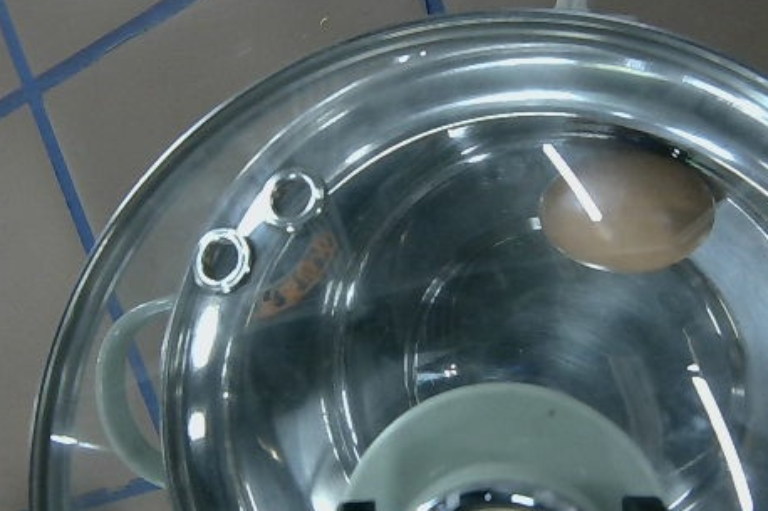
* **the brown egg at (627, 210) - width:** 1.9 inches
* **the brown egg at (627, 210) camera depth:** 8.5 inches
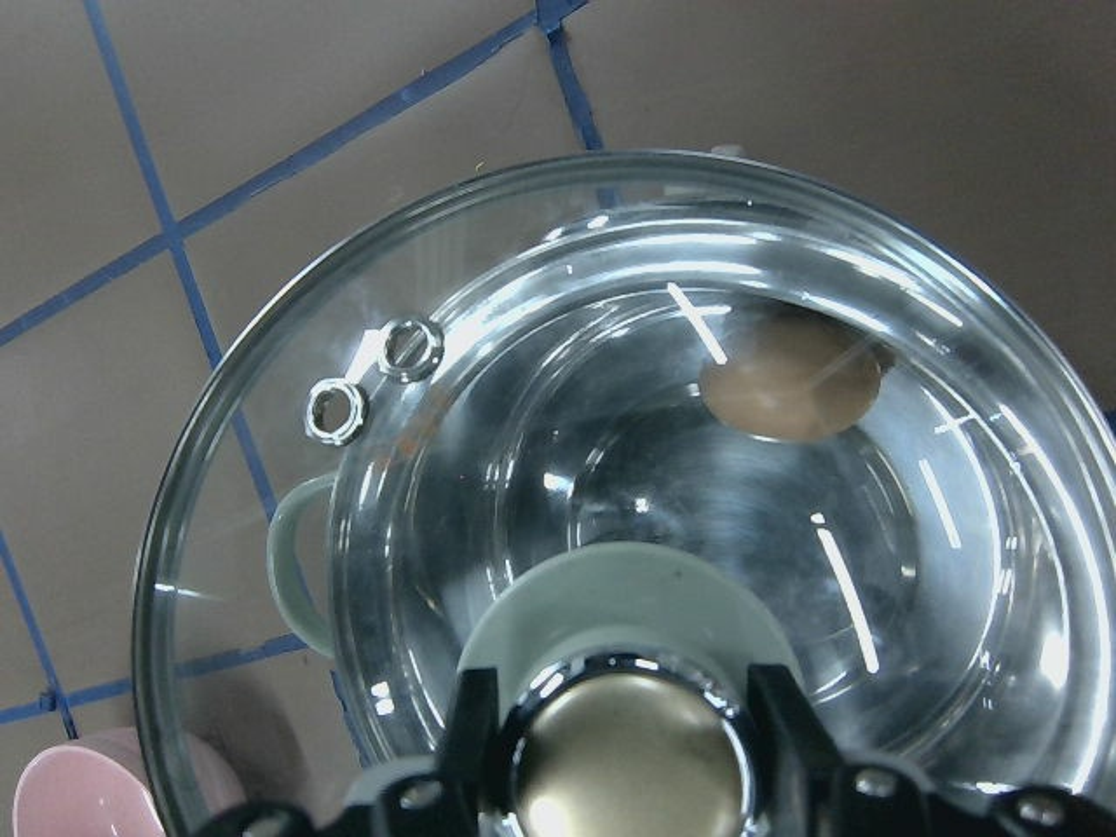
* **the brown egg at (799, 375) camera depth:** 8.7 inches
